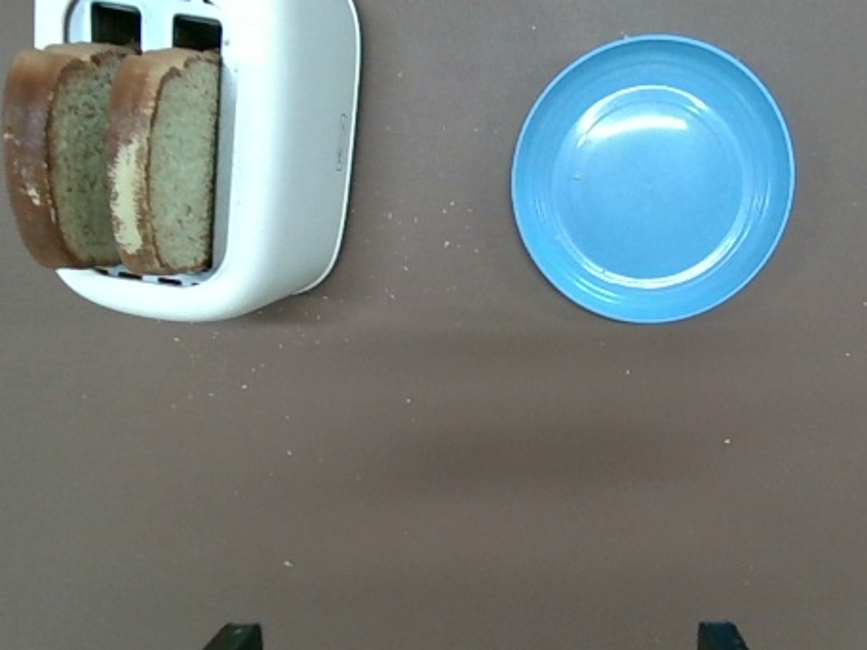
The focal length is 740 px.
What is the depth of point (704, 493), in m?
0.60
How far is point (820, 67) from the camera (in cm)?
52.0
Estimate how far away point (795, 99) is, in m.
0.53
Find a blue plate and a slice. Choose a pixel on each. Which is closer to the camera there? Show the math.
Blue plate: pixel (651, 185), depth ≈ 53.5 cm
Slice: pixel (166, 90), depth ≈ 32.3 cm
Comparison: 32.3 < 53.5
Closer: slice
